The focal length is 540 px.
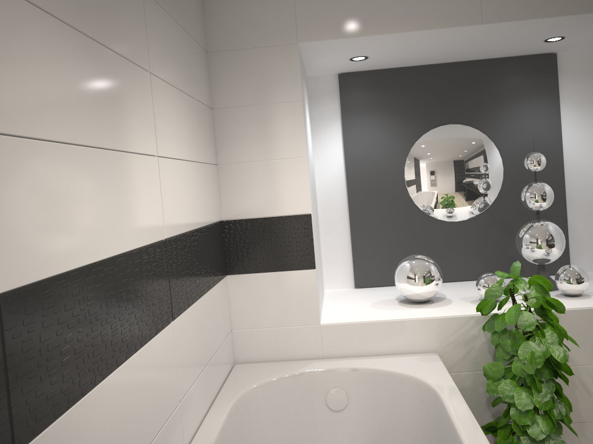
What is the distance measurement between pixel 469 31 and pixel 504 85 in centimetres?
83

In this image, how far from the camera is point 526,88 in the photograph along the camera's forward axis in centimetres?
333

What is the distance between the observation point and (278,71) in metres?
2.63

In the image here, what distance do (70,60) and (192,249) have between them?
3.38 feet

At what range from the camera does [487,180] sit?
11.0ft

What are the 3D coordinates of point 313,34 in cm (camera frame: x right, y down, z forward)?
(8, -92, 260)

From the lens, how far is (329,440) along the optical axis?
2551 mm

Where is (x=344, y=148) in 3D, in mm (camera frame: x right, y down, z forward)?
(306, -476, 3442)

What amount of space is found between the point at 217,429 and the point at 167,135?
1.09 metres

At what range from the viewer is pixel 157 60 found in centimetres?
187

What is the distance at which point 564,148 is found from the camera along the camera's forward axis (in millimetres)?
3363

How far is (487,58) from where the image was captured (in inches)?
131

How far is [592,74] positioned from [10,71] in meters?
3.39

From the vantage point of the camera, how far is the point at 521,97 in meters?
3.34

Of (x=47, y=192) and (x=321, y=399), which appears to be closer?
(x=47, y=192)

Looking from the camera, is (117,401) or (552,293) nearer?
(117,401)

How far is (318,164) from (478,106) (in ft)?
3.53

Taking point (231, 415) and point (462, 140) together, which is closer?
point (231, 415)

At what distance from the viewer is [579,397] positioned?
264 cm

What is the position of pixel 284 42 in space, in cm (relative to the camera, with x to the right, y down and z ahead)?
(-6, -89, 262)

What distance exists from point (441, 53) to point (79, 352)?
2.63 metres

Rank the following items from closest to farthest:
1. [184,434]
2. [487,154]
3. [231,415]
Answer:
[184,434], [231,415], [487,154]

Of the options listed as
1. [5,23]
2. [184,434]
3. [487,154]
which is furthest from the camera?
[487,154]
